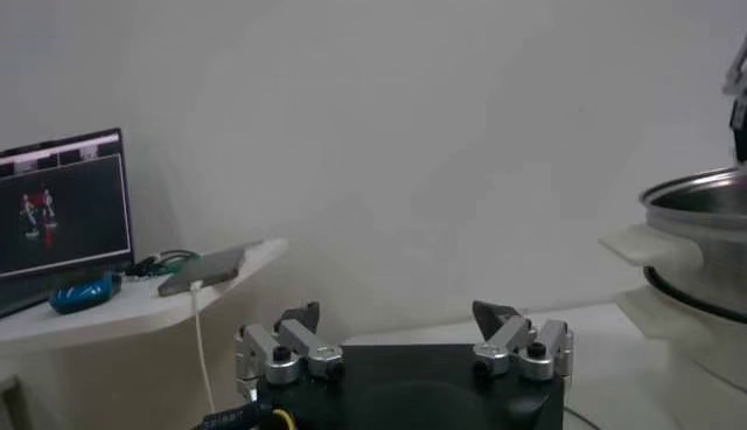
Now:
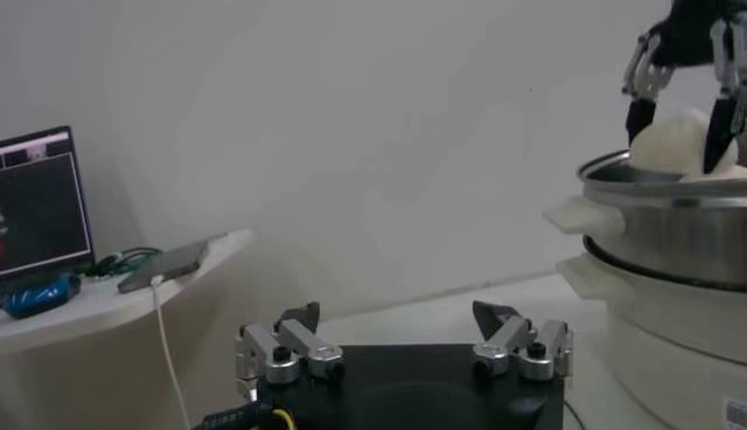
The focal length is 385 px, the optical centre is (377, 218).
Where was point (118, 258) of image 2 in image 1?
[157, 260]
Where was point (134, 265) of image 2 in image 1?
[172, 268]
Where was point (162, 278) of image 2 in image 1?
[201, 284]
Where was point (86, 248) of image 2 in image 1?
[127, 247]
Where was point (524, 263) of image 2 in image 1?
[566, 290]
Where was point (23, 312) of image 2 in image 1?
[67, 308]
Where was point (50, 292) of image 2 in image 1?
[94, 290]
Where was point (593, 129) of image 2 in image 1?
[647, 153]
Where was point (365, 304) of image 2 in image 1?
[396, 321]
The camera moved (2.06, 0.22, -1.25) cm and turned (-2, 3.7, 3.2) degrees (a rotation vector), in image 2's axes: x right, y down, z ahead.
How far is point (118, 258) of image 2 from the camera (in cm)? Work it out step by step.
Same point in image 1: (157, 260)
Lens distortion: small
With the camera's turn undone = (157, 260) rotated by (2, -3.7, -3.2) degrees = (126, 261)
Disparity in x = 126 - 118 = 8 px, too small to triangulate
Estimated depth ≈ 56.2 cm
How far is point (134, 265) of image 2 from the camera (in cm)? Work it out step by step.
Same point in image 1: (172, 268)
Lens distortion: small
With the camera's turn undone = (172, 268) rotated by (2, -3.7, -3.2) degrees = (143, 268)
Disparity in x = 143 - 134 = 9 px, too small to triangulate
Estimated depth ≈ 54.0 cm
